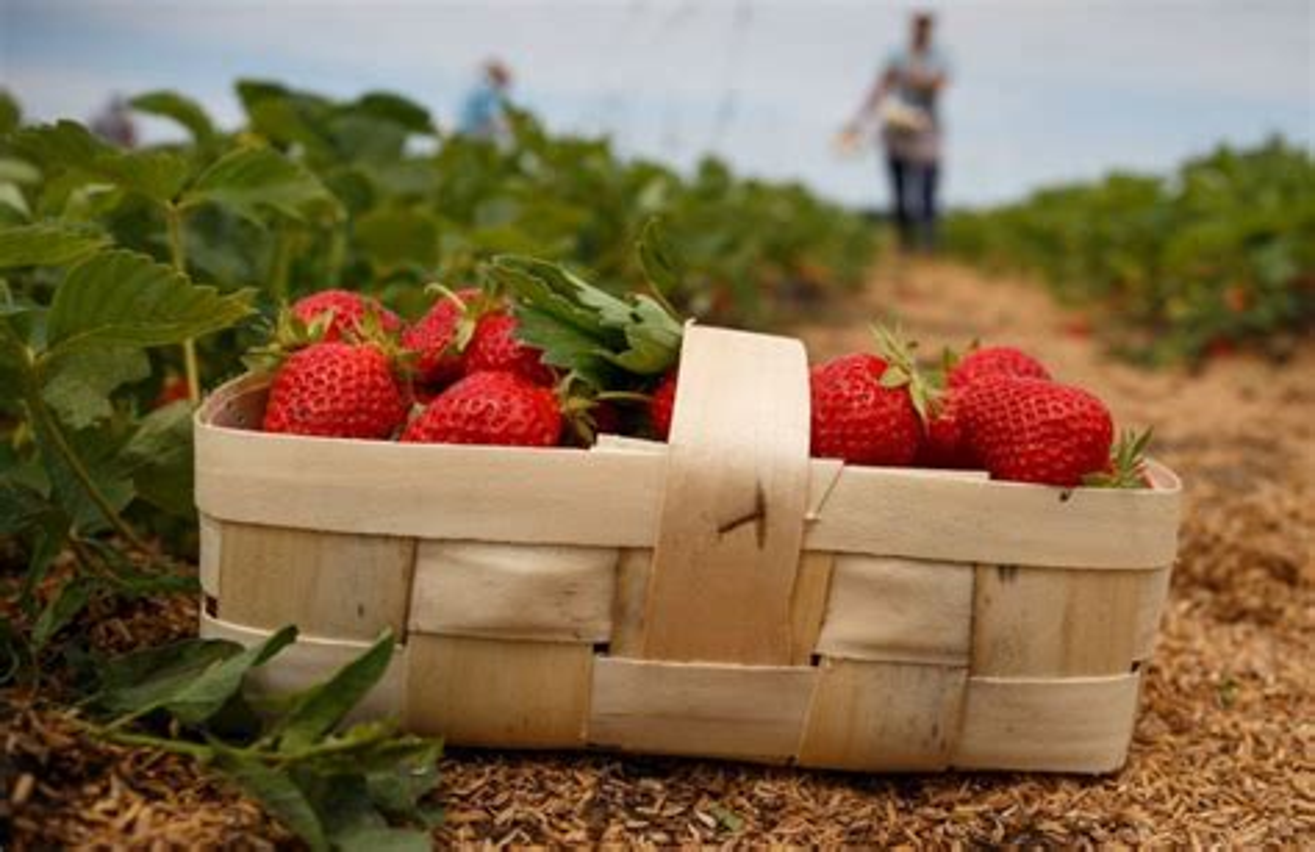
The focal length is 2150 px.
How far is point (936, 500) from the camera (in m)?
0.509
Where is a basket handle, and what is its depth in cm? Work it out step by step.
Pixel: (731, 503)
Edges: (714, 661), (750, 334)
Apparent size = √((750 − 714)² + (661 − 334)²) = 329 px
Actual size ≈ 7.8 cm
Depth = focal length × actual size / apparent size = 2150 × 7.8 / 329 = 51.0 cm
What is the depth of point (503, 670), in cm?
52.0
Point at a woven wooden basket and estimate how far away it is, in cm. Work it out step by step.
Pixel: (697, 586)
Edges: (206, 537), (1155, 628)
Apparent size = √((1155 − 206)² + (628 − 537)²) = 953 px
Actual size ≈ 22.8 cm
Depth = focal length × actual size / apparent size = 2150 × 22.8 / 953 = 51.4 cm
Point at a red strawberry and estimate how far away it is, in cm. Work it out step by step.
Pixel: (489, 414)
Edges: (406, 428), (559, 409)
Apparent size = √((559 − 406)² + (428 − 409)²) = 154 px
Actual size ≈ 3.7 cm
Depth = focal length × actual size / apparent size = 2150 × 3.7 / 154 = 51.7 cm
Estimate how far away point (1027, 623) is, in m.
0.525
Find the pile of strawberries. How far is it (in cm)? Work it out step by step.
Pixel: (547, 406)
Edges: (281, 364), (1138, 439)
Apparent size = √((1138 − 281)² + (439 − 364)²) = 860 px
Actual size ≈ 21.1 cm
Depth = focal length × actual size / apparent size = 2150 × 21.1 / 860 = 52.8 cm
